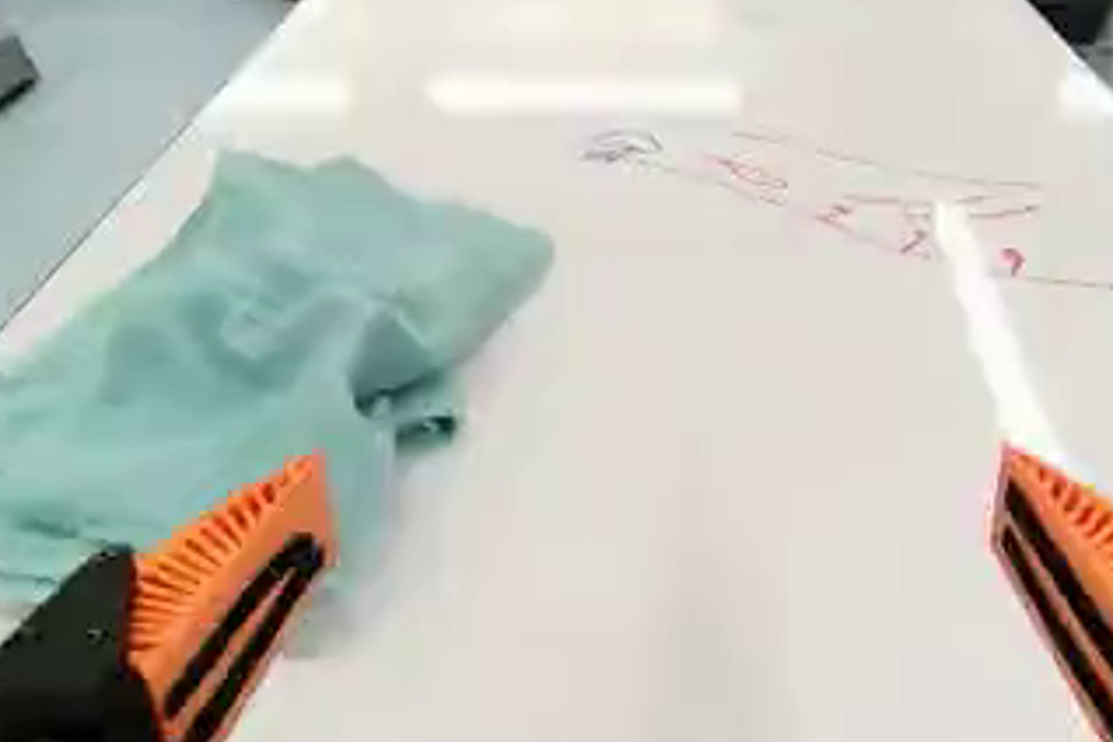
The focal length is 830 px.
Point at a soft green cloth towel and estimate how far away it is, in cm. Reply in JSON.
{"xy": [306, 320], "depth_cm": 31.1}
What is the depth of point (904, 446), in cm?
31.4
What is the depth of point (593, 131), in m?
0.508
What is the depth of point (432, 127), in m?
0.510
